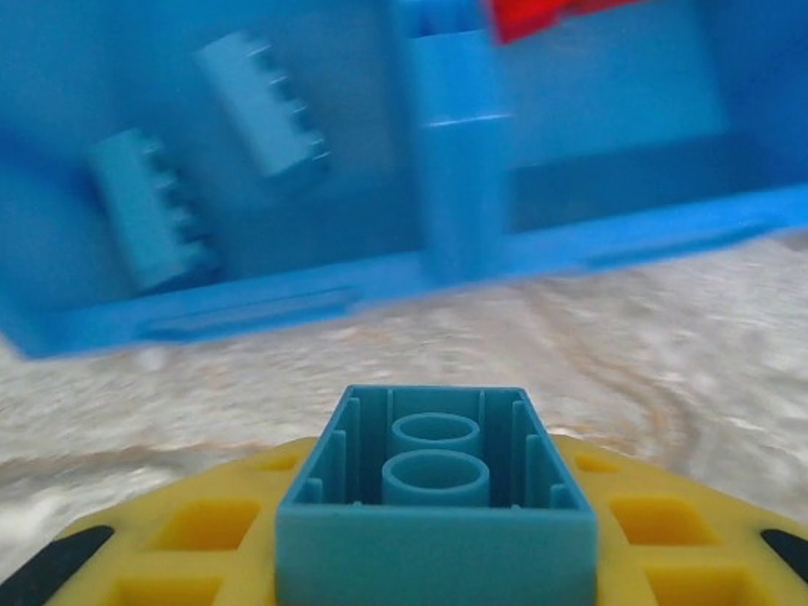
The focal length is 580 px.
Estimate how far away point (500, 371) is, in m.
0.248
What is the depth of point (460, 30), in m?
0.155
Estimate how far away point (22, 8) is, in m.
0.203
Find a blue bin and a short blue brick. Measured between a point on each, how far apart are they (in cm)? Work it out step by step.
Blue bin: at (708, 117), depth ≈ 26.9 cm
Short blue brick: at (433, 494), depth ≈ 6.9 cm
Difference in the image plane ≈ 16.0 cm
Depth difference = 26.9 - 6.9 = 20.0 cm
Straight-line distance = √(difference in the image plane² + depth difference²) = √(16.0² + 20.0²) = 25.6 cm
